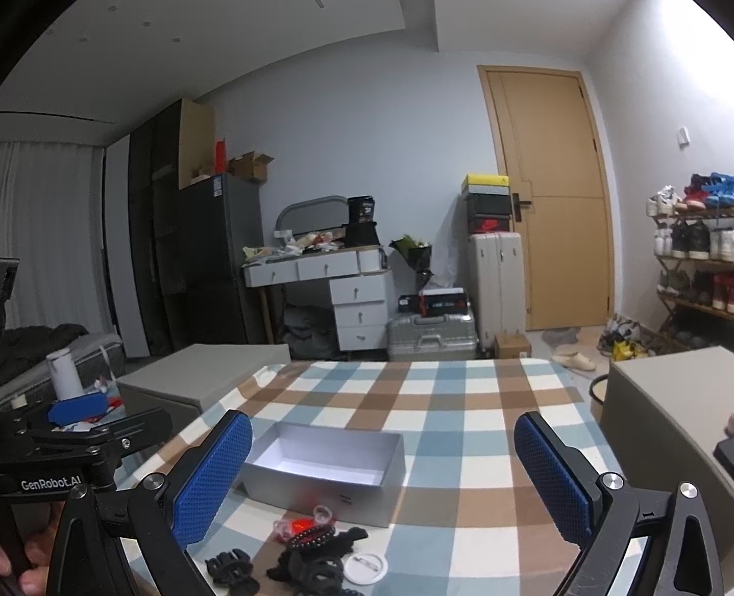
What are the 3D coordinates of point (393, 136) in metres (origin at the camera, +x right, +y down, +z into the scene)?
(0.185, -1.219, 2.138)

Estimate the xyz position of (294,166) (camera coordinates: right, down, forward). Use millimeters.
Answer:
(-589, -1067, 2346)

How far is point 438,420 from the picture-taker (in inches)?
18.36

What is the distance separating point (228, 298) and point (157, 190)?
4.164 feet

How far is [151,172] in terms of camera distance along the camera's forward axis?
7.116ft

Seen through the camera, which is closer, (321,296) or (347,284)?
(347,284)

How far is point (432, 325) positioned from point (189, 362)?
117.3 centimetres

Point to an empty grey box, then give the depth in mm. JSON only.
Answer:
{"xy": [325, 483], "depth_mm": 270}

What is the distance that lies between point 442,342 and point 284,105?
230.0 cm

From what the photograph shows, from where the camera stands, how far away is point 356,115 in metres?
2.170

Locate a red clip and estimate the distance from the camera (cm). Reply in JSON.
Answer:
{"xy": [300, 526], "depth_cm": 26.5}

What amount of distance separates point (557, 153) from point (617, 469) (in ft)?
7.785

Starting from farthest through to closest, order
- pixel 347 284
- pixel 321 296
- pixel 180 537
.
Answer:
pixel 321 296 → pixel 347 284 → pixel 180 537

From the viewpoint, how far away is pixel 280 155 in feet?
7.735

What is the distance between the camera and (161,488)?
58 millimetres

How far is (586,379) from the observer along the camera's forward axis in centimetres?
126.6

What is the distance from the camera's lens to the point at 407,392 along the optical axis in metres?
0.587

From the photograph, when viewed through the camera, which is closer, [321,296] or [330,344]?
[330,344]

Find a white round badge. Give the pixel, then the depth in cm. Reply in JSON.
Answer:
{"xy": [365, 567], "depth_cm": 21.0}

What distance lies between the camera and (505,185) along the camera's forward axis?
1.676 metres
